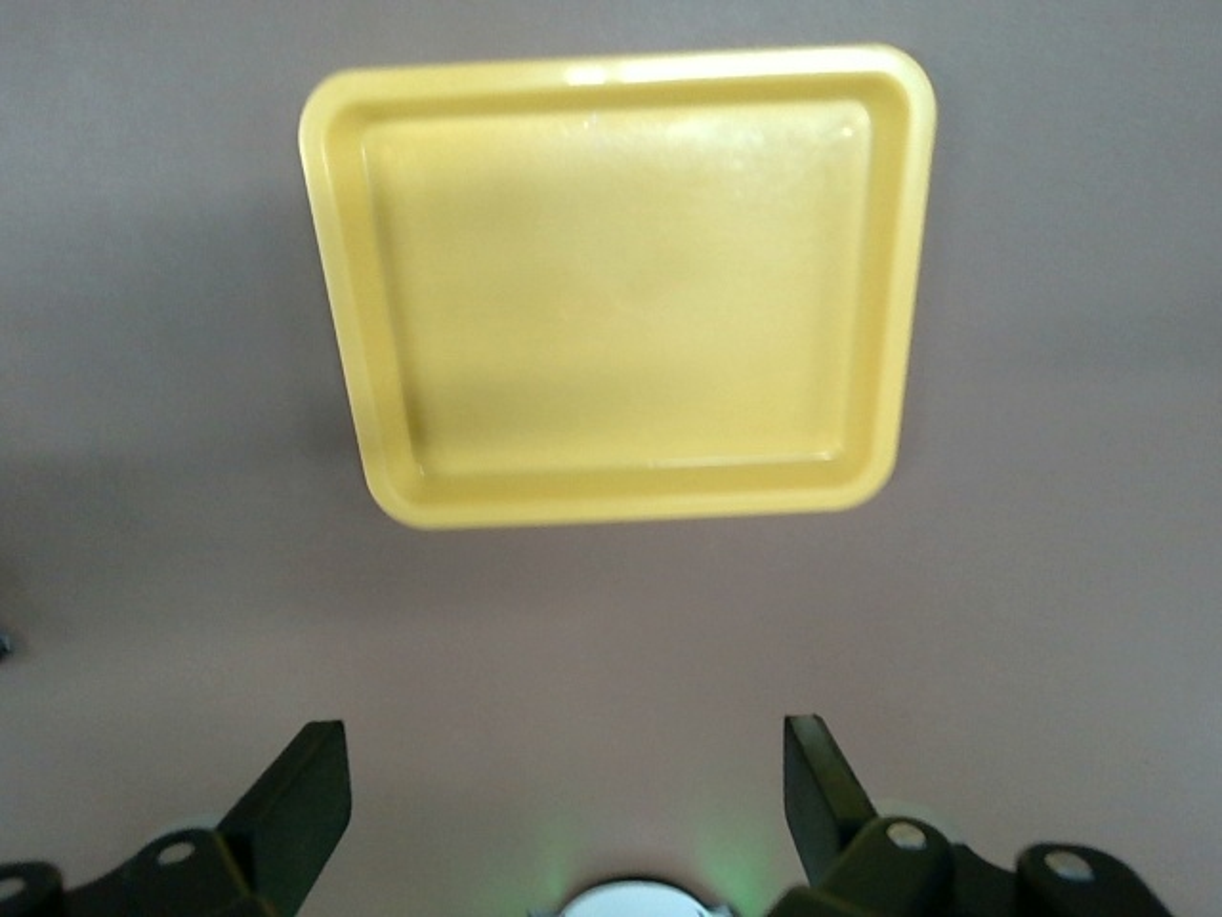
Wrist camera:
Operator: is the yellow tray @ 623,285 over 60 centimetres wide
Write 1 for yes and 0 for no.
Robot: 0
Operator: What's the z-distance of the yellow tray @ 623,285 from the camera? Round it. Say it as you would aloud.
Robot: Forty-four centimetres.
